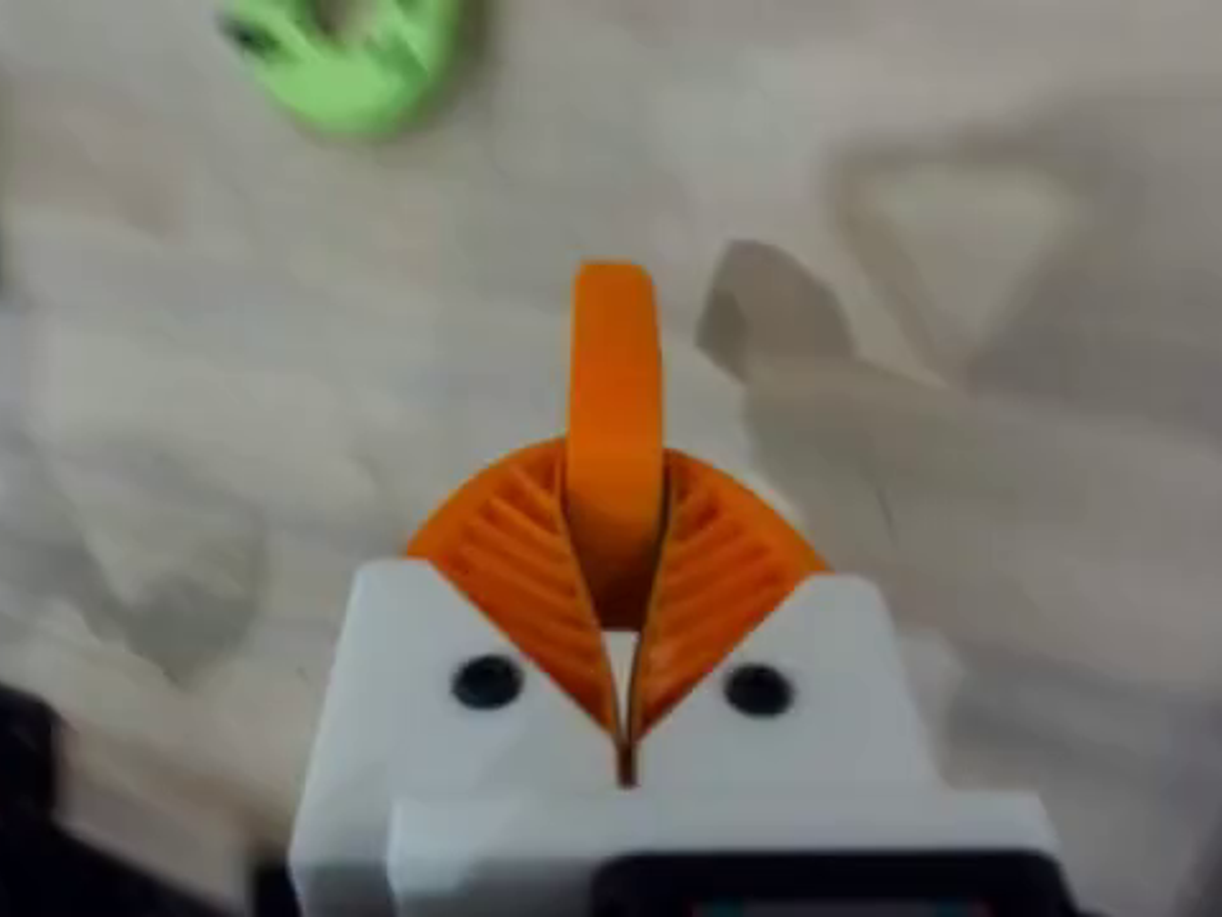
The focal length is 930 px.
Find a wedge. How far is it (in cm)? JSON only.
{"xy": [612, 406], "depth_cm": 18.5}
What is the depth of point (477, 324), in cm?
35.6
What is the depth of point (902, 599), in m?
0.324
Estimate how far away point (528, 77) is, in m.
0.329
